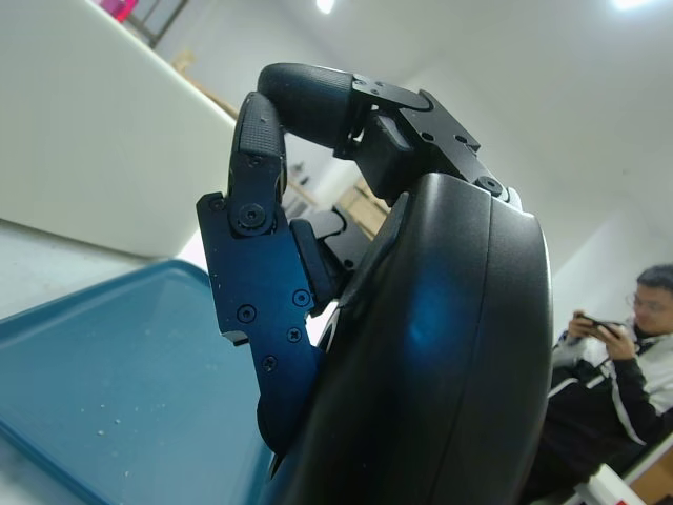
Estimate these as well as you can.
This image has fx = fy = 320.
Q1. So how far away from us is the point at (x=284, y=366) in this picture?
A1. 7.2 centimeters or so.

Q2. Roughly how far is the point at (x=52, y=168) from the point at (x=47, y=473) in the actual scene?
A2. Just about 19.5 centimeters.

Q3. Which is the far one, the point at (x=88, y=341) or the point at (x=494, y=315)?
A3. I think the point at (x=88, y=341).

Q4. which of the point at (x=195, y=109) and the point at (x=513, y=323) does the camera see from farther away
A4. I'd go with the point at (x=195, y=109).

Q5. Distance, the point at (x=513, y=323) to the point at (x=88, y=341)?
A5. That's roughly 23.6 centimeters.

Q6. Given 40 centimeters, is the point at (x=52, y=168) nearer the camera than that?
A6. Yes

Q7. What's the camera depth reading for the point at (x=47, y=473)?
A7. 13.5 centimeters from the camera.

